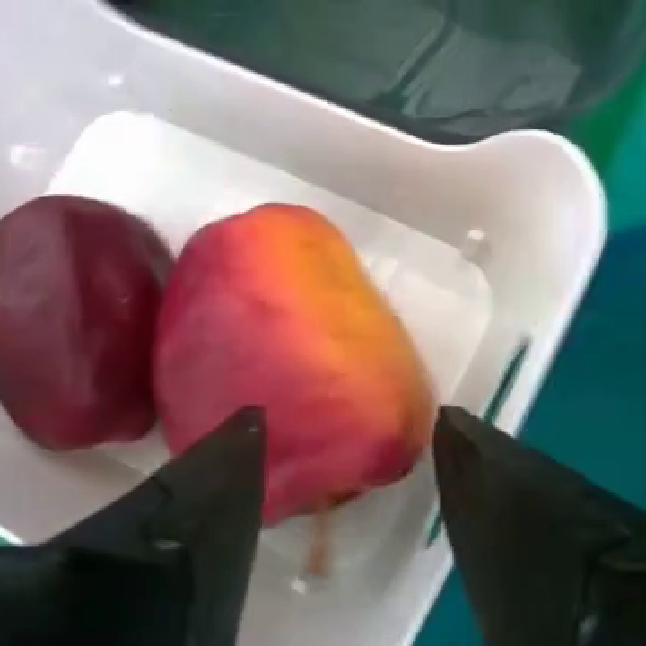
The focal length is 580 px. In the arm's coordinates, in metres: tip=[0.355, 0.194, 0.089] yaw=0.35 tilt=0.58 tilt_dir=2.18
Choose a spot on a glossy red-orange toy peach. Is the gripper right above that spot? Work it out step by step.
Glossy red-orange toy peach: at (289, 350)
Spot straight below the gripper: (365, 435)
Offset right in the image: about -0.017 m
Offset up in the image: about 0.019 m
Image right, in the arm's axes = (cos(yaw), sin(yaw)) = (cos(0.35), sin(0.35)) = (0.939, 0.343)
Image up, in the arm's axes = (-sin(yaw), cos(yaw)) = (-0.343, 0.939)
Move = offset right * image right + offset up * image up = -0.017 * (0.939, 0.343) + 0.019 * (-0.343, 0.939) = (-0.022, 0.012) m
Target = tip + move = (0.355, 0.194) + (-0.022, 0.012) = (0.333, 0.206) m
Length of the move = sqrt((-0.022)^2 + 0.012^2) = 0.025 m
Lined up (within 0.02 m)? 0.025 >= 0.02, so no
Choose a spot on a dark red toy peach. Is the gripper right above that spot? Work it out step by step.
Dark red toy peach: at (65, 341)
Spot straight below the gripper: (365, 435)
Offset right in the image: about -0.083 m
Offset up in the image: about 0.026 m
Image right, in the arm's axes = (cos(yaw), sin(yaw)) = (cos(0.35), sin(0.35)) = (0.939, 0.343)
Image up, in the arm's axes = (-sin(yaw), cos(yaw)) = (-0.343, 0.939)
Move = offset right * image right + offset up * image up = -0.083 * (0.939, 0.343) + 0.026 * (-0.343, 0.939) = (-0.087, -0.004) m
Target = tip + move = (0.355, 0.194) + (-0.087, -0.004) = (0.268, 0.190) m
Length of the move = sqrt((-0.087)^2 + (-0.004)^2) = 0.087 m
Lined up (within 0.02 m)? 0.087 >= 0.02, so no
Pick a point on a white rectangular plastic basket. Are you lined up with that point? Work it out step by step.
White rectangular plastic basket: at (541, 198)
Spot straight below the gripper: (365, 435)
Offset right in the image: about 0.044 m
Offset up in the image: about 0.055 m
Image right, in the arm's axes = (cos(yaw), sin(yaw)) = (cos(0.35), sin(0.35)) = (0.939, 0.343)
Image up, in the arm's axes = (-sin(yaw), cos(yaw)) = (-0.343, 0.939)
Move = offset right * image right + offset up * image up = 0.044 * (0.939, 0.343) + 0.055 * (-0.343, 0.939) = (0.022, 0.067) m
Target = tip + move = (0.355, 0.194) + (0.022, 0.067) = (0.377, 0.261) m
Length of the move = sqrt(0.022^2 + 0.067^2) = 0.071 m
Lined up (within 0.02 m)? 0.071 >= 0.02, so no
